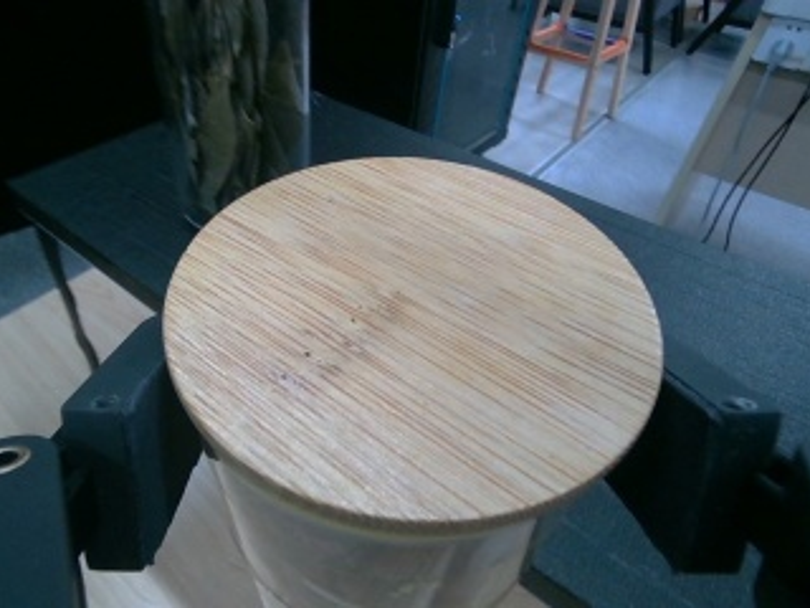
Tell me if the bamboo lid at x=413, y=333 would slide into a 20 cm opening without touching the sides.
yep
